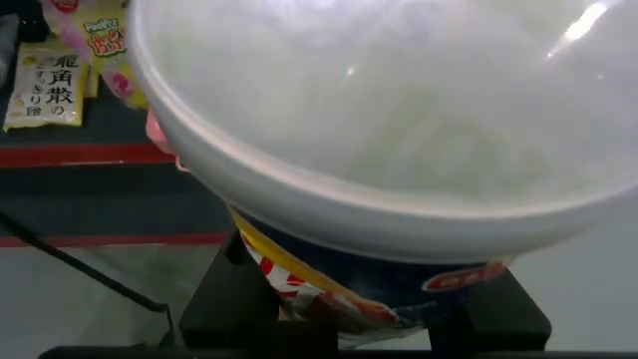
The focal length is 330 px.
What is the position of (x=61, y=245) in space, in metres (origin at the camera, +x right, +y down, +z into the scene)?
(-0.740, 0.183, 0.948)

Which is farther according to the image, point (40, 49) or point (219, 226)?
point (219, 226)

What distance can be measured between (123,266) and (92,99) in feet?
1.929

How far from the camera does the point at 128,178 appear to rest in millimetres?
971

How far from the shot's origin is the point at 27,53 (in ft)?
2.028

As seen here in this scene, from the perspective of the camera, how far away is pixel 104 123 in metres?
0.592

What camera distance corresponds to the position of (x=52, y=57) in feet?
2.017

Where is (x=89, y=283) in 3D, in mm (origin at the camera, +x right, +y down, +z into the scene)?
(-678, 300, 974)

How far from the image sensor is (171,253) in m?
1.009

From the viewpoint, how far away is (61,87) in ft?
1.943

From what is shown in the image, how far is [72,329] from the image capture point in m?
0.928

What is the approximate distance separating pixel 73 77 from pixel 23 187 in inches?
23.36

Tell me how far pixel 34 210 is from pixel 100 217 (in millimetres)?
195

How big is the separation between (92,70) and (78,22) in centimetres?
16.4

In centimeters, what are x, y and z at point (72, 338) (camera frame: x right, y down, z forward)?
(-68.7, 43.6, 92.2)

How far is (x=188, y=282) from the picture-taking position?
977 mm

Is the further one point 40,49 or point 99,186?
point 99,186

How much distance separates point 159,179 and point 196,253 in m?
0.248

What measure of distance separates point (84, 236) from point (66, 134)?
1.503 ft

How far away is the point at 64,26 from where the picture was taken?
0.479 m

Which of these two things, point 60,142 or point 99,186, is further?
point 99,186
